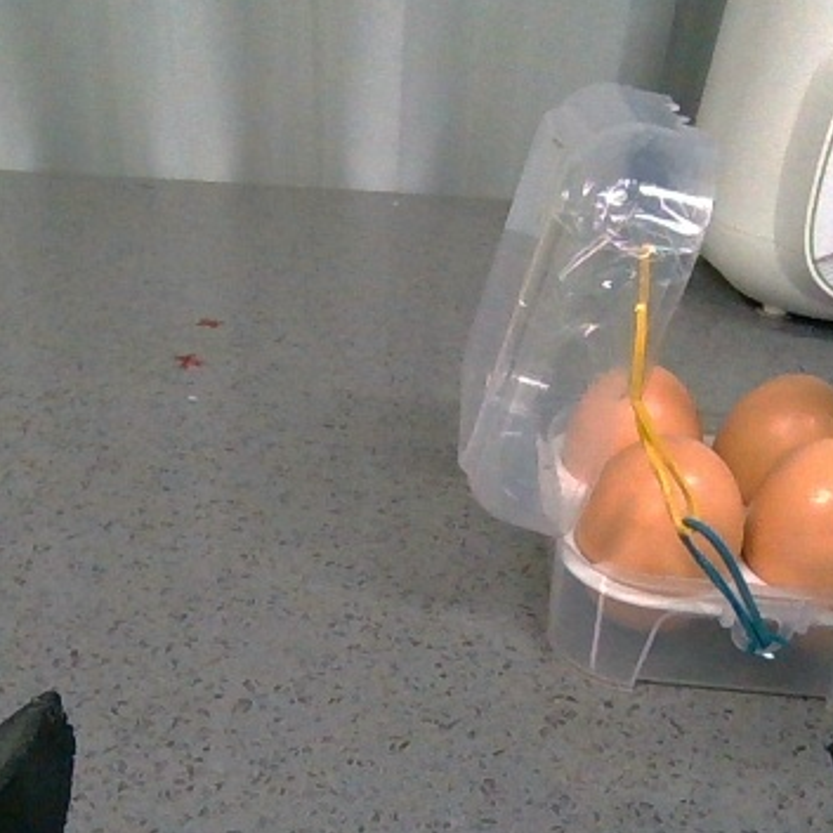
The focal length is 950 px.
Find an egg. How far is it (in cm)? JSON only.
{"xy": [805, 546], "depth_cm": 22.9}
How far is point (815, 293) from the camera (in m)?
0.47
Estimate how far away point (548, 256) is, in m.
0.20
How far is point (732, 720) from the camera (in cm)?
24.1
